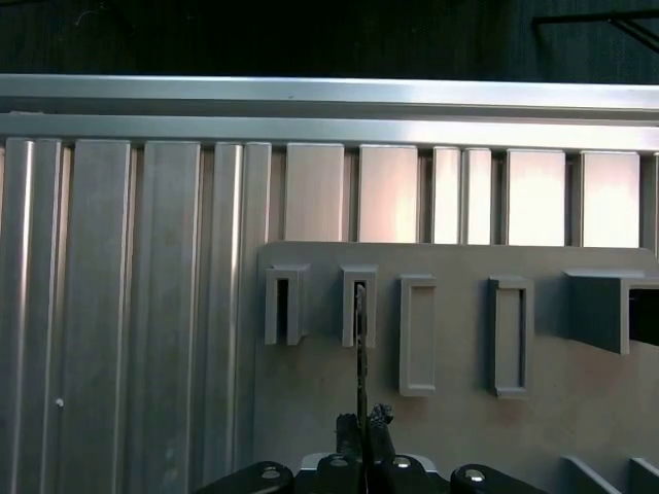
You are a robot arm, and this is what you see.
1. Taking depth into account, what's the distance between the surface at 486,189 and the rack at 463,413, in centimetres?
About 11.8 centimetres, straight-line.
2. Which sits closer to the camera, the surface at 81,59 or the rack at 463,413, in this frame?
Should be the rack at 463,413.
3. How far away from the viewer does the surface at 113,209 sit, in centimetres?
Roughly 22.2 centimetres from the viewpoint.
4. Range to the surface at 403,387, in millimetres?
Somewhere near 199 millimetres.
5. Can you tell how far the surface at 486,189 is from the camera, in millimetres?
I'd estimate 218 millimetres.
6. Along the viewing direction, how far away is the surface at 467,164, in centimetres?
21.9 centimetres from the camera.
